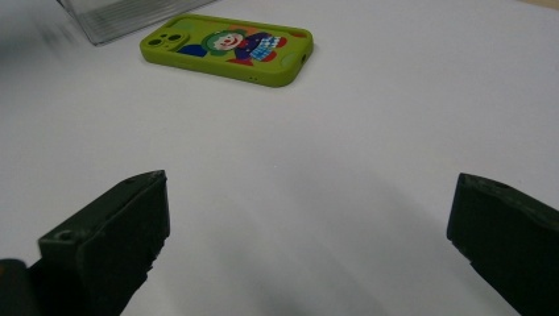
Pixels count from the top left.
Does the green phone case near <227, 50> lie farther from the camera than the rack near <119, 16>? (yes/no)
no
Does point <245, 257> lie farther from the camera than point <463, 108>? (yes/no)
no
Does point <318, 295> lie farther from the camera than point <431, 132>? (yes/no)
no
Does point <488, 21> lie farther from the camera than point <207, 132>? (yes/no)
yes
Can you estimate how far the rack near <119, 16> is from the green phone case near <227, 50>?
17.5 cm
How long would a straight line from point <463, 108> to point <318, 295> be?
16.4 cm
What's the z-distance of point <326, 225> from the camera?
15.1 cm
Any idea how far point <326, 225> is from point <431, 132>?
9.9 cm
